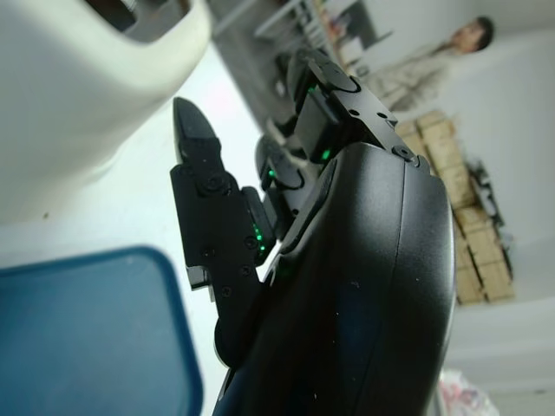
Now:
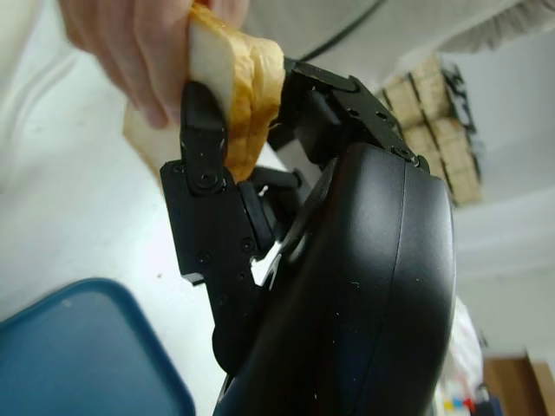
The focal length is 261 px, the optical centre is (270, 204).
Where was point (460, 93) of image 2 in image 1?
[484, 185]
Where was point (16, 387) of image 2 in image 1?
[77, 311]
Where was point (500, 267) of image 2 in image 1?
[538, 378]
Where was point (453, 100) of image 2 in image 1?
[477, 192]
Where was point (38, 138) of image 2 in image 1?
[136, 145]
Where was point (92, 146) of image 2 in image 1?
[168, 159]
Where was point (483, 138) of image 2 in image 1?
[511, 231]
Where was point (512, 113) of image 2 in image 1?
[540, 209]
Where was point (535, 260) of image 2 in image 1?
out of view
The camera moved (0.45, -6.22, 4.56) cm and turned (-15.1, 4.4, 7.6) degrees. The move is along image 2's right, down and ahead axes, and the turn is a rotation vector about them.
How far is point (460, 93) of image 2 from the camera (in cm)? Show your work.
Match in image 1: (484, 185)
Lens distortion: small
With the camera's turn undone = (484, 185) rotated by (15.1, -4.4, -7.6) degrees = (457, 88)
Disparity in y = 88 − 93 = -5 px, too small to triangulate
Depth by eye ≈ 253.1 cm
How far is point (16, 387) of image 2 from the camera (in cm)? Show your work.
Match in image 1: (77, 311)
Lens distortion: too large to triangulate
Depth by eye ≈ 14.6 cm
